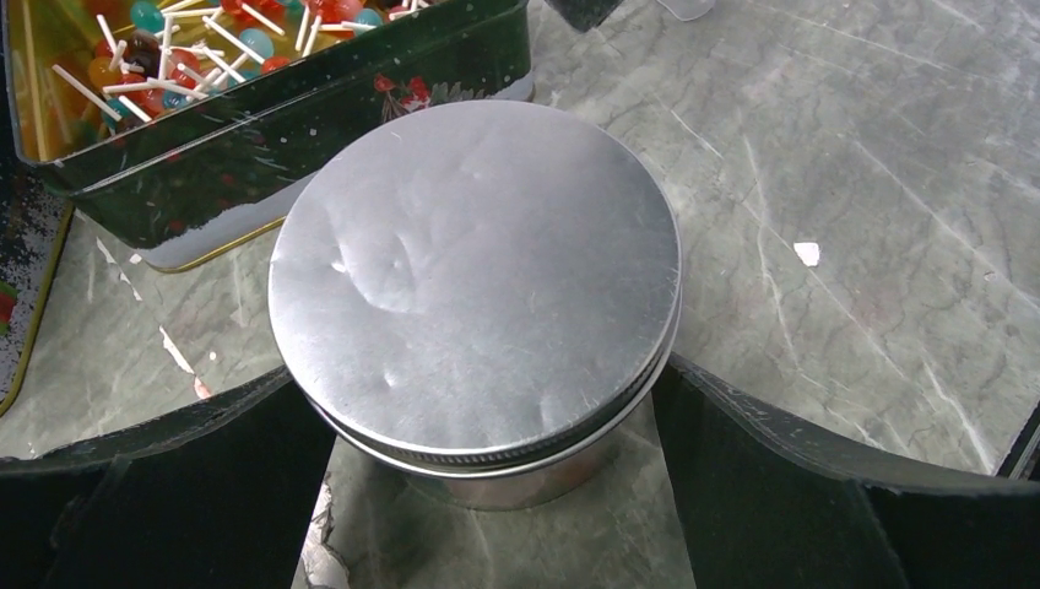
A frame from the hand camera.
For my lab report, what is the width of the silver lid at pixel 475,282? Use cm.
7.8 cm.
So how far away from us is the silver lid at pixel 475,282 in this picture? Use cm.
9.9 cm.
